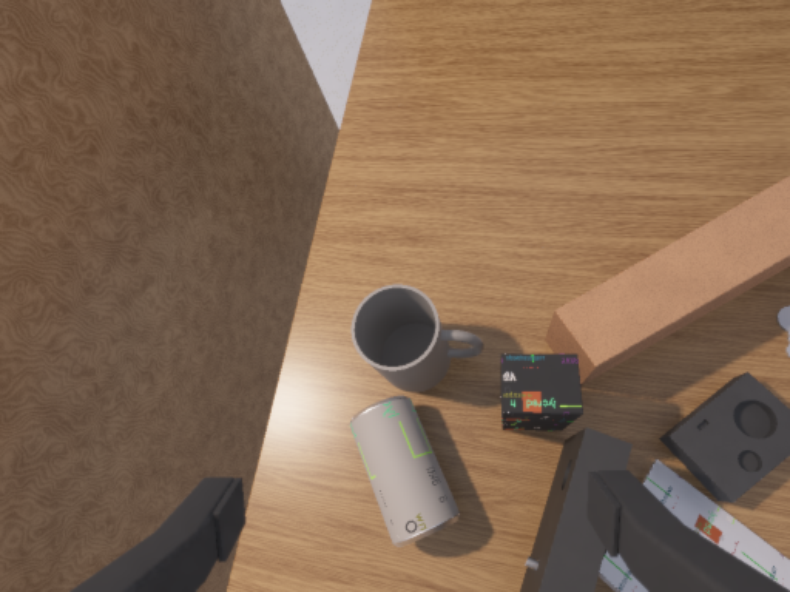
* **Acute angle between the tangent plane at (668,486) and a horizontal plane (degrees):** 30
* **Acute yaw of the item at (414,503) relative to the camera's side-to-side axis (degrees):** 67
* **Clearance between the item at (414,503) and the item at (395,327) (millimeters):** 9
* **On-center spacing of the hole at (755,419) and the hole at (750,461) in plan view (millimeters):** 37
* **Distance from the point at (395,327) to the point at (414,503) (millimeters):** 187
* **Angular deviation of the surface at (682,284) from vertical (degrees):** 90
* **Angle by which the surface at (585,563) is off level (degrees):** 0
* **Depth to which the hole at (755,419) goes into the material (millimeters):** 12
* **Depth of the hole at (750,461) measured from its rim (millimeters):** 8
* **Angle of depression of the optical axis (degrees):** 66
